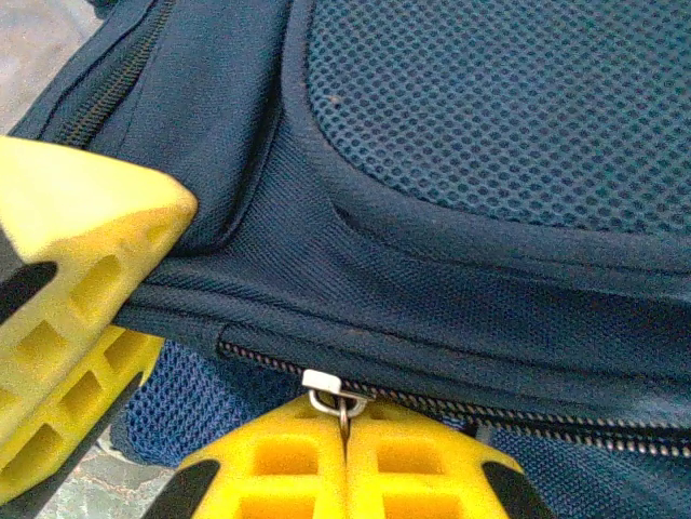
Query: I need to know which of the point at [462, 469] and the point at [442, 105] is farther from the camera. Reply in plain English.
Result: Of the point at [462, 469] and the point at [442, 105], the more distant from the viewpoint is the point at [442, 105].
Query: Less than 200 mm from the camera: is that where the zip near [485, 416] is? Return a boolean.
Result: True
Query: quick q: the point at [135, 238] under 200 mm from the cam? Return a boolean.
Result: True
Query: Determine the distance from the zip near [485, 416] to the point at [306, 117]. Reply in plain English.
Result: Measured in 3D, the distance from the zip near [485, 416] to the point at [306, 117] is 68 mm.
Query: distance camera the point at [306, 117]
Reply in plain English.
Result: The distance from the camera to the point at [306, 117] is 86 mm.
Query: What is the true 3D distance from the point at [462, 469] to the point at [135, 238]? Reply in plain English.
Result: Measured in 3D, the distance from the point at [462, 469] to the point at [135, 238] is 68 mm.
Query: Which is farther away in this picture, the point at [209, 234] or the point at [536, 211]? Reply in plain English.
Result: Between the point at [209, 234] and the point at [536, 211], the greater distance from the camera belongs to the point at [209, 234].
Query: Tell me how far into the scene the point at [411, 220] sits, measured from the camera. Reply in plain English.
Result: By my estimate, the point at [411, 220] is 75 mm from the camera.
